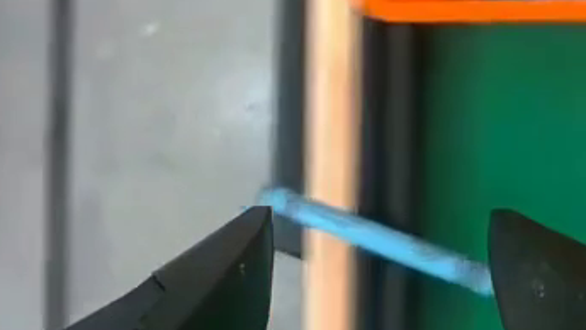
Distance of the surface at (576, 126) from the lens (feet)?

0.5 feet

What depth does the camera see the surface at (508, 176) at (feet)?

0.6 feet

What distance is the surface at (7, 216) from the camera at (feet)?

5.0 feet

need distance the surface at (155, 266) to the surface at (202, 170)
Use feet.

0.9 feet

Estimate the camera's range to the surface at (243, 33). Use feet.

3.8 feet

Give the 3D distance separating the surface at (95, 68) and the surface at (243, 33). Use feet.

1.4 feet

Give me the depth of the surface at (202, 170). Use feet.

4.0 feet

Find the depth of the surface at (155, 266). Use feet.

4.3 feet

